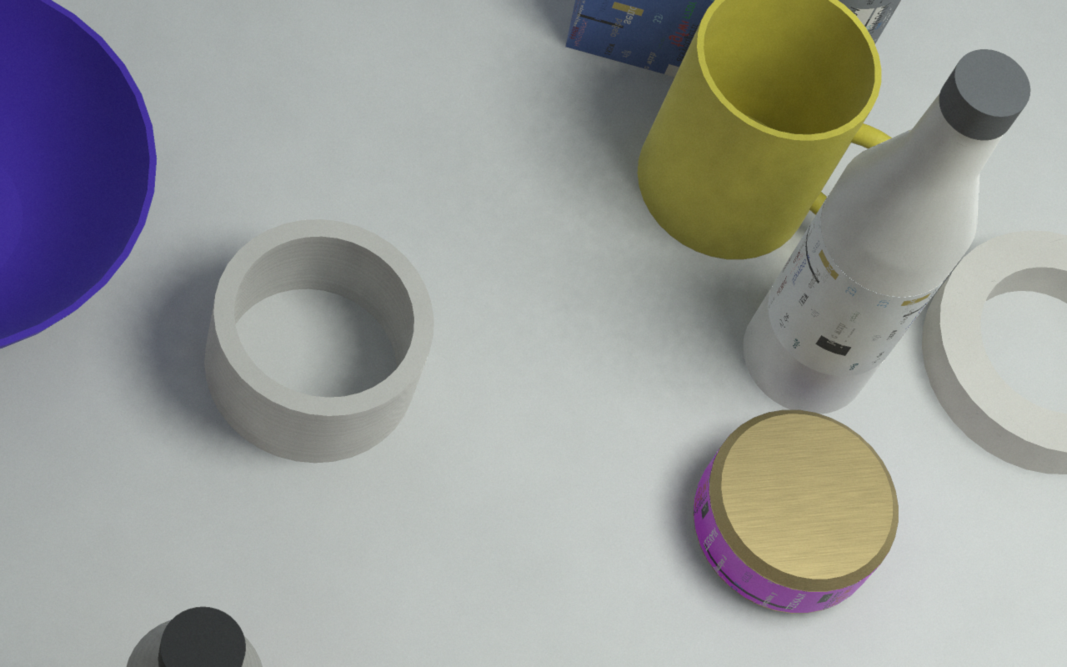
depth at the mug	40.3in
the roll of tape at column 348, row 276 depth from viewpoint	40.5in
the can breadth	3.3in
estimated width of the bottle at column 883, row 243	2.3in
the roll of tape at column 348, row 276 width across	3.6in
